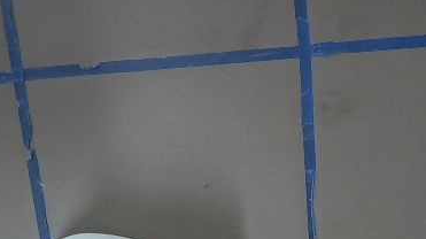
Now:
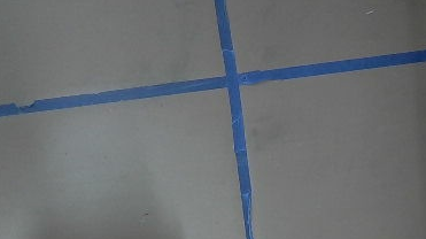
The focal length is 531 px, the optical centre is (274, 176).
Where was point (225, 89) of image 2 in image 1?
[297, 59]
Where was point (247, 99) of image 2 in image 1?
[318, 71]
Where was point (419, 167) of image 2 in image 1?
out of view
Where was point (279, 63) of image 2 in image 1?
[354, 35]
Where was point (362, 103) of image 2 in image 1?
out of view
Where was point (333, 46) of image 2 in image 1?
[412, 19]
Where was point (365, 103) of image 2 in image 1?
out of view
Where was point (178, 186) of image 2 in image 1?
[241, 159]
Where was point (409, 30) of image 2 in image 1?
out of view
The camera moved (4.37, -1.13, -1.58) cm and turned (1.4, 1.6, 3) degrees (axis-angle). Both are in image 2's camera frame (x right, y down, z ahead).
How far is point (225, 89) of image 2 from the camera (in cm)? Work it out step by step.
Same point in image 1: (297, 59)
Lens distortion: small
With the camera's turn undone = (297, 59) rotated by (-1.4, -1.6, -3) degrees = (276, 72)
Disparity in x = 276 - 225 = 51 px
Pixels from centre = 276 - 274 = 2 px
Depth = (focal length × move right - pixels from centre × move ahead) / disparity = (531 × 4.37 - 2 × (-1.58)) / 51 = (2320.47 - (-3.16)) / 51 = 2323.63 / 51 = 45.6 cm
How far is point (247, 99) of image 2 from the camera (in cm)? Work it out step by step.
Same point in image 1: (318, 71)
Lens distortion: small
With the camera's turn undone = (318, 71) rotated by (-1.4, -1.6, -3) degrees = (298, 83)
Disparity in x = 298 - 247 = 51 px
Pixels from centre = 298 - 274 = 24 px
Depth = (focal length × move right - pixels from centre × move ahead) / disparity = (531 × 4.37 - 24 × (-1.58)) / 51 = (2320.47 - (-37.92)) / 51 = 2358.39 / 51 = 46.2 cm
